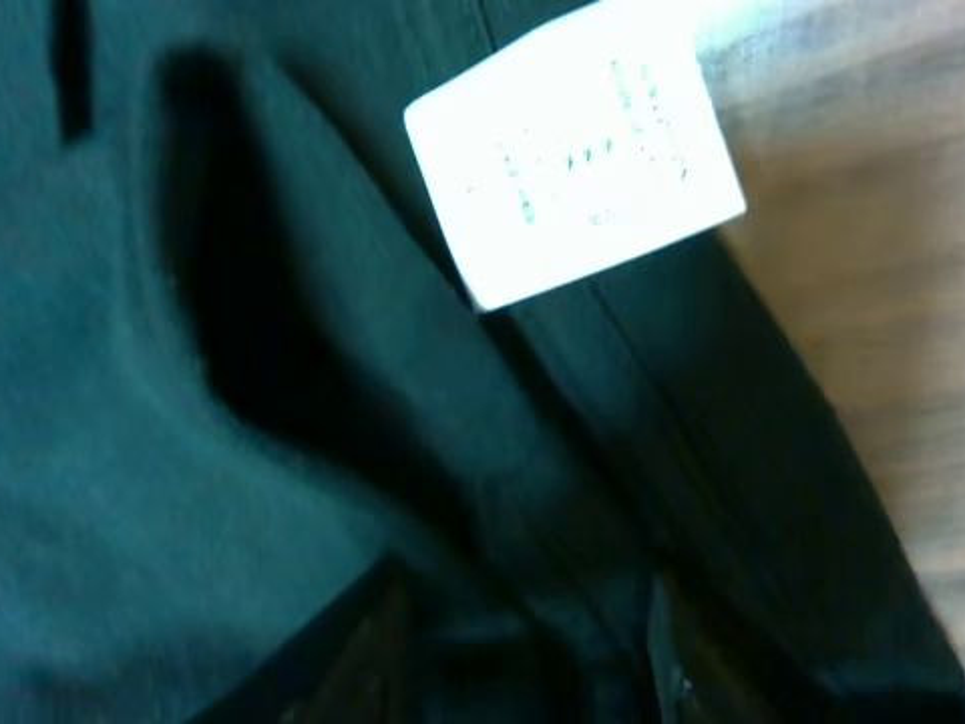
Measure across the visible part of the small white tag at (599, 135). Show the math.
Actual span ~ 3.7 cm
Edges: (433, 197), (708, 96)
Apparent span = sqrt((708 - 433)**2 + (197 - 96)**2) = 293 px
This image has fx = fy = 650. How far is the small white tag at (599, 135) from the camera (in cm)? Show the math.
Distance from the camera = focal length * actual span / apparent span = 650 * 3.7 / 293 = 8.2 cm
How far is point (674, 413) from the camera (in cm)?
8.7
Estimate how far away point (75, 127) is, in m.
0.095
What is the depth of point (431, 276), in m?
0.089
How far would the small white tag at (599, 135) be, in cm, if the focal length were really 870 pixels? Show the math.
Distance from the camera = focal length * actual span / apparent span = 870 * 3.7 / 293 = 11.0 cm
